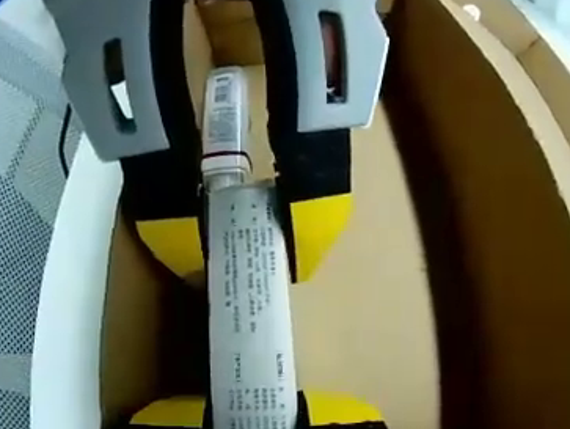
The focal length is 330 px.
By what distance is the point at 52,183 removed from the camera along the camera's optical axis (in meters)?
0.236

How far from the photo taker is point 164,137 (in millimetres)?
83

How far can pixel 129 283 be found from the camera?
0.095 meters

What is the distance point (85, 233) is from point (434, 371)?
0.741 feet

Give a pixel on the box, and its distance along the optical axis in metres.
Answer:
(504, 238), 0.122 metres

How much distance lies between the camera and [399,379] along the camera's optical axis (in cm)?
14.1

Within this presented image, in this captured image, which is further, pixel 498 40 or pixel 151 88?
pixel 498 40

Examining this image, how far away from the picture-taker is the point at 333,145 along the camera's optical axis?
0.094 metres

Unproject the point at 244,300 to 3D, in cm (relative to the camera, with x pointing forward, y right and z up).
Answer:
(10.9, -1.4, -2.9)

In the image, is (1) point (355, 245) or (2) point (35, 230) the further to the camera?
(2) point (35, 230)

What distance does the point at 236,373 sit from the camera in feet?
0.316

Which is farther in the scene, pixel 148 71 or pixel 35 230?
pixel 35 230

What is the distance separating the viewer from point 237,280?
11.3 cm

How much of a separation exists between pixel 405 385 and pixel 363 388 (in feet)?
0.072

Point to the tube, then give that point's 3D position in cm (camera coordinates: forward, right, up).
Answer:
[250, 348], at (10.1, -1.1, -4.3)

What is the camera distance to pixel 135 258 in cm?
10.2

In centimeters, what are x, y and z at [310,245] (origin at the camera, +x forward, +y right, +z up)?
(11.8, 0.9, -1.1)

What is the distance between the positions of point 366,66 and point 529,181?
8.3cm
